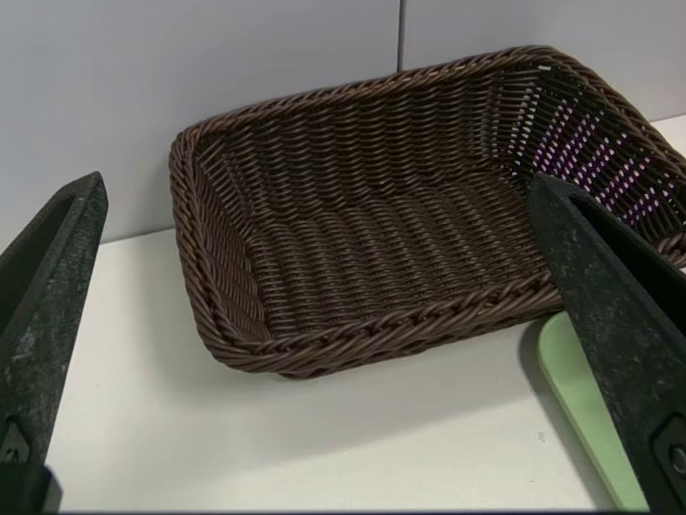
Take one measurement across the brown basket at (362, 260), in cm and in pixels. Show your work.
Physical size ≈ 30.0 cm
Opposite edges: (182, 263), (675, 151)
Size in the image = √((675 - 182)² + (263 - 151)²) = 506 px
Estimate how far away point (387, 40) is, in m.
0.392
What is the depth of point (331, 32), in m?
0.381
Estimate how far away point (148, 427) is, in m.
0.365
